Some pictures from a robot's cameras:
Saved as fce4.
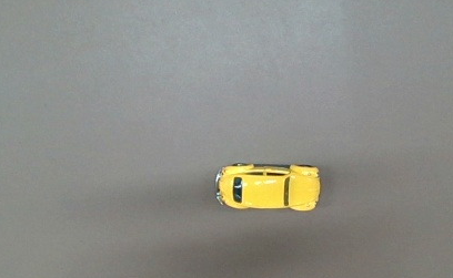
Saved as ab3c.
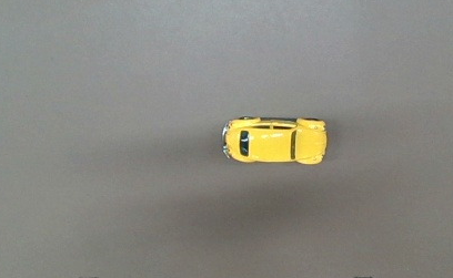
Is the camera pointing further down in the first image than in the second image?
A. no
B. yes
A

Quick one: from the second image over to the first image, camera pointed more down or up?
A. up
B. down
A

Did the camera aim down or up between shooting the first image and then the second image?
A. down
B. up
A

